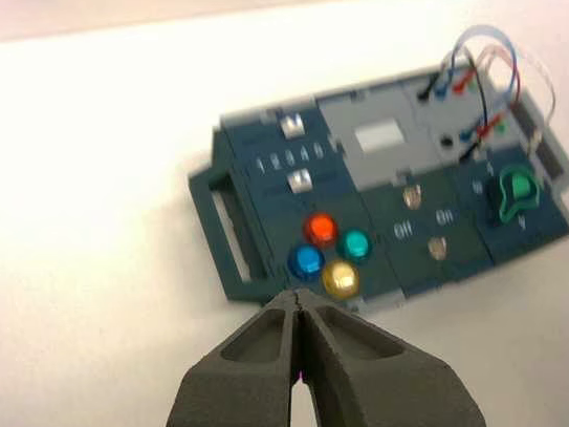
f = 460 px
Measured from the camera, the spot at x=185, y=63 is fifty-four centimetres away.
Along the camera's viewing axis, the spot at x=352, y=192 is forty-three centimetres out.
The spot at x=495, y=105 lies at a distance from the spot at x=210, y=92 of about thirty-two centimetres.
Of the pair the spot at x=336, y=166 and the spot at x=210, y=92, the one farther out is the spot at x=210, y=92.
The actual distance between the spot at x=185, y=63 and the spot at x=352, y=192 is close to twenty-seven centimetres.
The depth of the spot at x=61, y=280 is forty-two centimetres.
